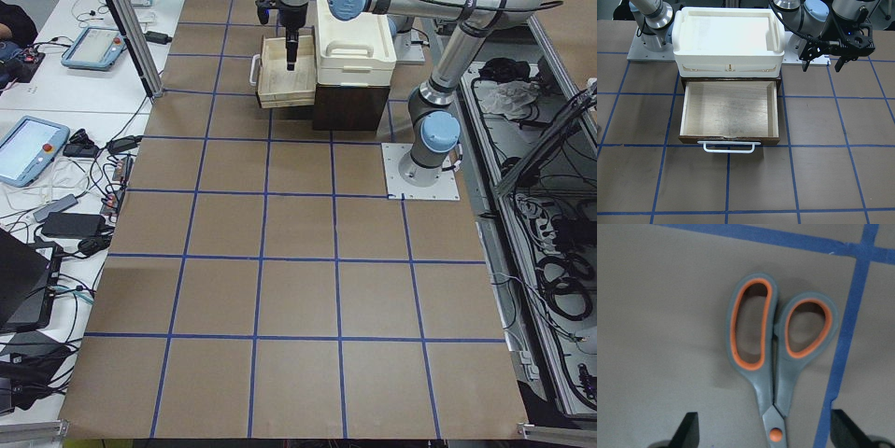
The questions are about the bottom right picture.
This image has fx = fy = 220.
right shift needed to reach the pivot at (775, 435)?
yes
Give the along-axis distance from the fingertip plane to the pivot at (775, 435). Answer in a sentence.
Along where the gripper points, the separation between its tips and the pivot at (775, 435) is 0.005 m.
